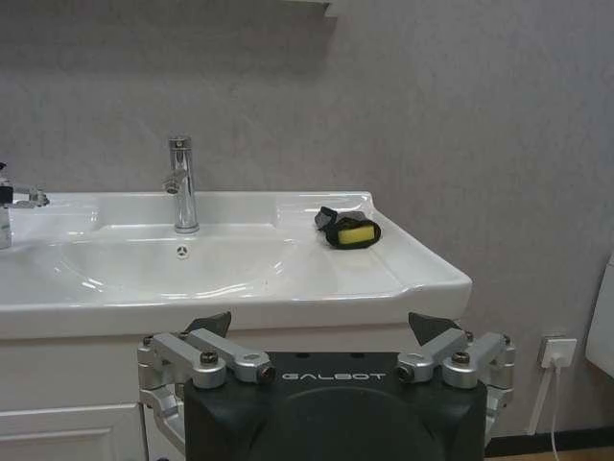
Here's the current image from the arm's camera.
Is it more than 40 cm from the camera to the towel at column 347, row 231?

Yes

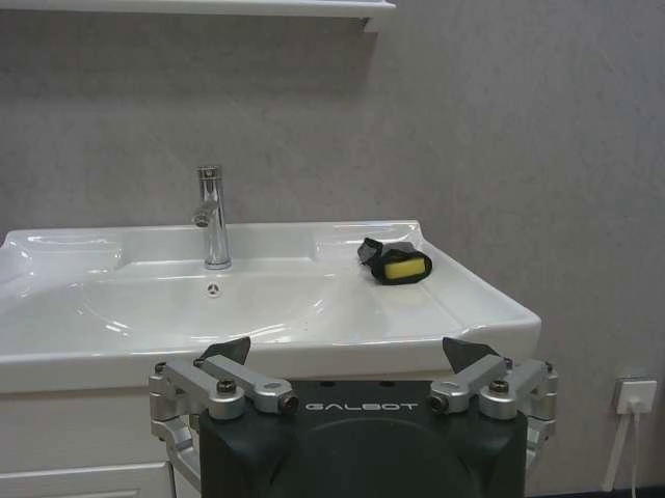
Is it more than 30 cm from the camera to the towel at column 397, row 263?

Yes

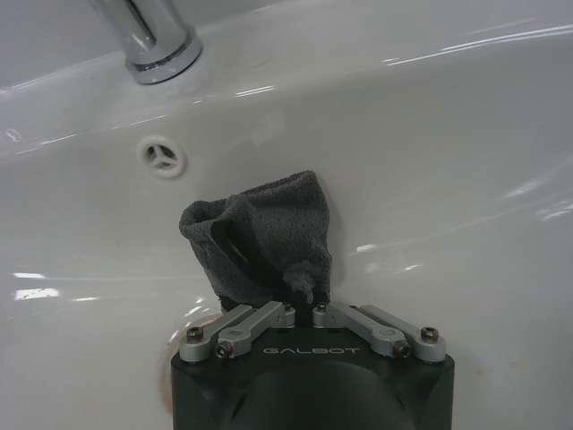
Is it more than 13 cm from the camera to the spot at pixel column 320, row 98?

Yes

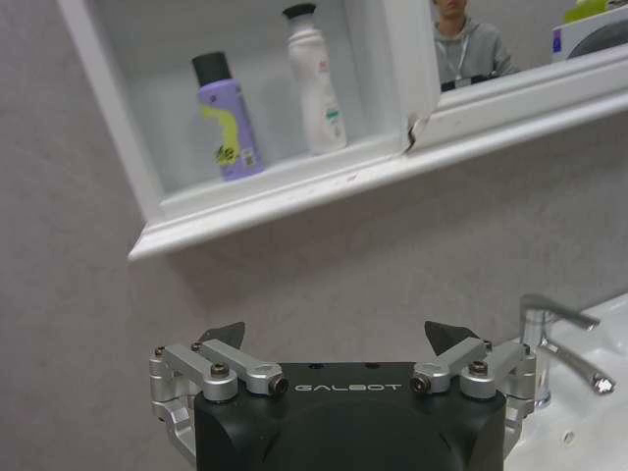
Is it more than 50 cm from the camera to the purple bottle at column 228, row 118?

No

